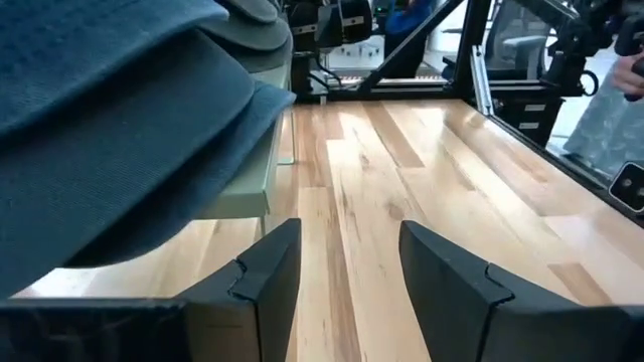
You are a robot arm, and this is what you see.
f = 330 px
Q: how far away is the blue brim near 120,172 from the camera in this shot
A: Roughly 0.109 m.
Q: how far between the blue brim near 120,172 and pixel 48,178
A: Estimated: 0.020 m.
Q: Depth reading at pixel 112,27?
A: Pixel 112,27 sits about 0.113 m away.
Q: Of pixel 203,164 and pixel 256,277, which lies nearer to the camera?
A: It looks like pixel 256,277 is nearer.
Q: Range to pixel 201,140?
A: Roughly 0.121 m from the viewpoint.
